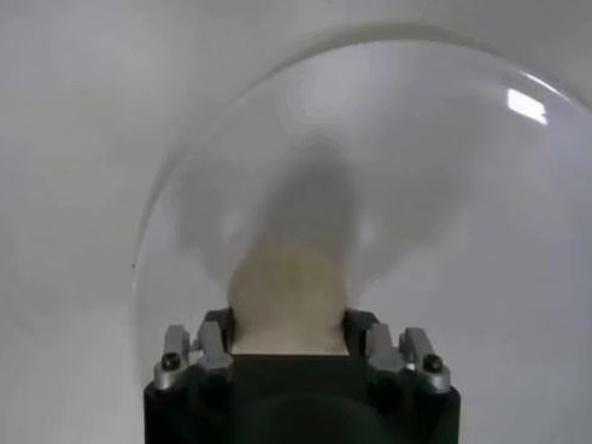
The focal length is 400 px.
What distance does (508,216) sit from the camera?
0.835 feet

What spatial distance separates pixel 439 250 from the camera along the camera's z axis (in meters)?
0.255

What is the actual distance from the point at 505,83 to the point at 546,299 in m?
0.136

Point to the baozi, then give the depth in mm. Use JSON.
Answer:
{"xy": [287, 284], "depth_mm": 229}

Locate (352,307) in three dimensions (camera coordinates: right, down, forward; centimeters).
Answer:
(3.6, 5.4, 25.3)

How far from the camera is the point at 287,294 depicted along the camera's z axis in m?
0.228

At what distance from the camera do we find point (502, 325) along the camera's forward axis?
25.9 centimetres

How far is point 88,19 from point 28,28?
0.040m

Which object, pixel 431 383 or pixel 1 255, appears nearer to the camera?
pixel 431 383

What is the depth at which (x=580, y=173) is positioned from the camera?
9.63 inches

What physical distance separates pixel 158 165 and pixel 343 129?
0.118m

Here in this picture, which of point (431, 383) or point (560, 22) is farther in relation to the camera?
point (560, 22)

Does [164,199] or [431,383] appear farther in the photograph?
[164,199]

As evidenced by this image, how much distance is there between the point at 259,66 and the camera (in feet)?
0.818

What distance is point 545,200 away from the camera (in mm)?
252

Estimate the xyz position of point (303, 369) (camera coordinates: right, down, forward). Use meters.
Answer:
(0.003, 0.057, 0.154)

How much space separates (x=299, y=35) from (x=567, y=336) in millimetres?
255

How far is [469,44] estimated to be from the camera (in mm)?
256
